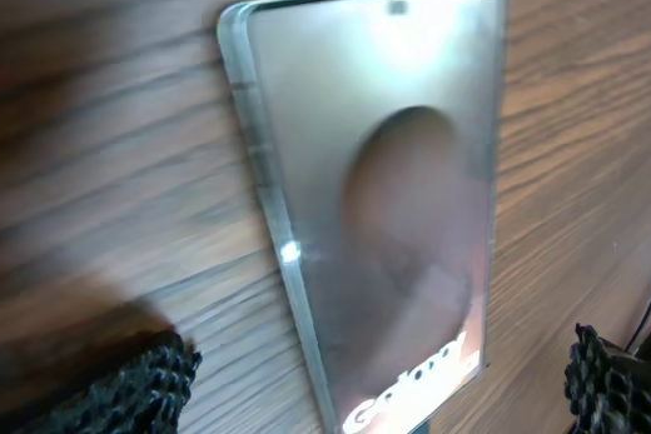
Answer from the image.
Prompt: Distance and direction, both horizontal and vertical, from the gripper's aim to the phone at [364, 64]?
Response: Left by 0.3 centimetres, up by 6.1 centimetres.

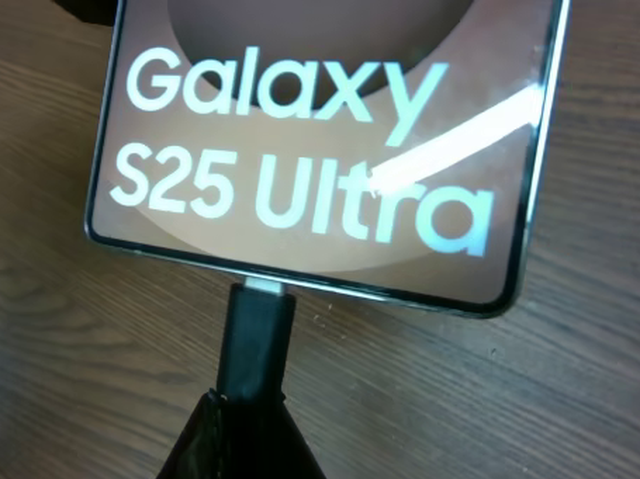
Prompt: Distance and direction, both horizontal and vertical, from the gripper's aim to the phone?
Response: Right by 1.2 centimetres, up by 5.8 centimetres.

